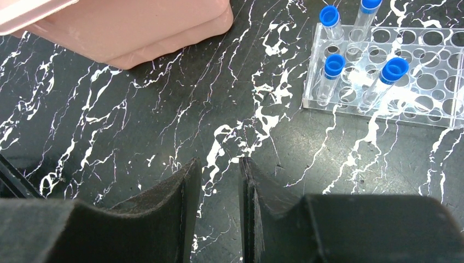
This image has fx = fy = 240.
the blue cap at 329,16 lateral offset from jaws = Right: 8.1 centimetres
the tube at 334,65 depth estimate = 16.7 centimetres
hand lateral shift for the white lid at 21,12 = Left: 14.8 centimetres
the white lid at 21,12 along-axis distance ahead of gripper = 10.4 centimetres
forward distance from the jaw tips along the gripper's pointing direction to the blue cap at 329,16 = 9.2 centimetres
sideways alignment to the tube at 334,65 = Right: 8.1 centimetres
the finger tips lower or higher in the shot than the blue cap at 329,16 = Lower
